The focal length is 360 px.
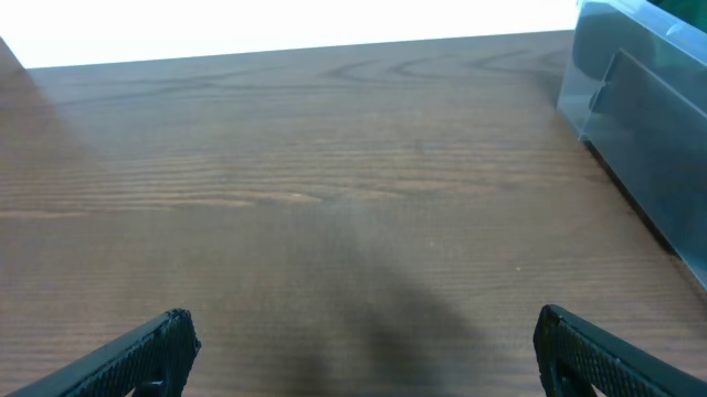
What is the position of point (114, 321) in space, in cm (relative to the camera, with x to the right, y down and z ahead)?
(-17.2, 8.7, 25.1)

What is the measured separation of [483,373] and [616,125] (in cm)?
23.7

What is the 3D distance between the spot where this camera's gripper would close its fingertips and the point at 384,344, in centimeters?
14.8

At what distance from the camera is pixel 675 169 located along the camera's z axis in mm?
243

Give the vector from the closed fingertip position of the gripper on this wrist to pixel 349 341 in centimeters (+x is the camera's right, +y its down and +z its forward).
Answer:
(-0.4, 5.8, 13.7)

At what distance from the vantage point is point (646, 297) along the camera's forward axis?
0.787 feet

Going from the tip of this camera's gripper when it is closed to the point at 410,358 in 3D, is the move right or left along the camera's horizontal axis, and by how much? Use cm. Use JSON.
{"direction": "right", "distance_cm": 3.4}

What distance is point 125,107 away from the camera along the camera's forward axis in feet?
1.546

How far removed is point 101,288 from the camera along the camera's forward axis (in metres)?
0.272

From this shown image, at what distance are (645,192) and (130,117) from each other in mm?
549

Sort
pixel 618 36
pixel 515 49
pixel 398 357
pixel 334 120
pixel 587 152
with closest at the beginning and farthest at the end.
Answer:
1. pixel 398 357
2. pixel 618 36
3. pixel 587 152
4. pixel 334 120
5. pixel 515 49

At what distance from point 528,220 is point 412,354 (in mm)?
150

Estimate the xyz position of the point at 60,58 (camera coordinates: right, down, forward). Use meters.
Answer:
(-0.481, -0.228, 0.576)

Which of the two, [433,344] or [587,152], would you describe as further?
[587,152]

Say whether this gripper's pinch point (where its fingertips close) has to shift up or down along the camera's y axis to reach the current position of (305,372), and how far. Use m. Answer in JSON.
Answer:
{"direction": "down", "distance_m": 0.073}

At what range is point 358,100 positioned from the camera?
44.4cm

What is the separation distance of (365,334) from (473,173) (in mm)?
186

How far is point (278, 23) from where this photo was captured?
0.549 meters

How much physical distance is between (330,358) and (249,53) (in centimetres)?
50.6

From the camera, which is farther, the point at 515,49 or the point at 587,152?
the point at 515,49

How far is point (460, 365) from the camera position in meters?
0.217

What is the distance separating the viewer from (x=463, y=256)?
0.273 meters

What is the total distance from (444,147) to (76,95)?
1.698 feet

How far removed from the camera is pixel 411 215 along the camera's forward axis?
30.6 centimetres

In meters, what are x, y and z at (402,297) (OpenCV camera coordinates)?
(0.032, 0.069, 0.252)

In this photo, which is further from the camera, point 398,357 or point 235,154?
point 235,154

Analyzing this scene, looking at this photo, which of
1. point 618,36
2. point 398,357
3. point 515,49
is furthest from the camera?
point 515,49
